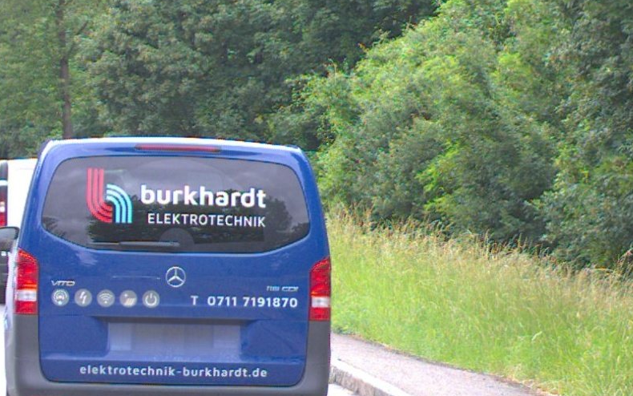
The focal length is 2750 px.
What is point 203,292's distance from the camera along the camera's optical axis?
14845 mm

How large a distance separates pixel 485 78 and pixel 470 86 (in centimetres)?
501

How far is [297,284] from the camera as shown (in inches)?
587

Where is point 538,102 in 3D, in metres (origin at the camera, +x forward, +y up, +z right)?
(38.86, 1.35, 3.15)

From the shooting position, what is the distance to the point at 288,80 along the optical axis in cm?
6241

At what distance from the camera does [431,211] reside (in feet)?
139

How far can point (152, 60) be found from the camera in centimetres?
6194

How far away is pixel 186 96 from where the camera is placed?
61.2 metres

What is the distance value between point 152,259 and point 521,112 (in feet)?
77.6

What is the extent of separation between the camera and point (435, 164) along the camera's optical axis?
140ft

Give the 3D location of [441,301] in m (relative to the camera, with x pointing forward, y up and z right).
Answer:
(32.80, -1.23, 1.50)

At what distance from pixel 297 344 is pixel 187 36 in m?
46.6

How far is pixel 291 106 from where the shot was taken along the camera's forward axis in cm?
6314

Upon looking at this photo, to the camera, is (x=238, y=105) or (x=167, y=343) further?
(x=238, y=105)

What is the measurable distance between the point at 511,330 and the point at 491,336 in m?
1.16

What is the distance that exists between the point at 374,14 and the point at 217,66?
398cm

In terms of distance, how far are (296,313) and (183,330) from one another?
2.03 ft

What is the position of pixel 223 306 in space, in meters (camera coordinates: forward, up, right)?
(14.85, -0.58, -0.51)

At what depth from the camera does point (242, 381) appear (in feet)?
48.8
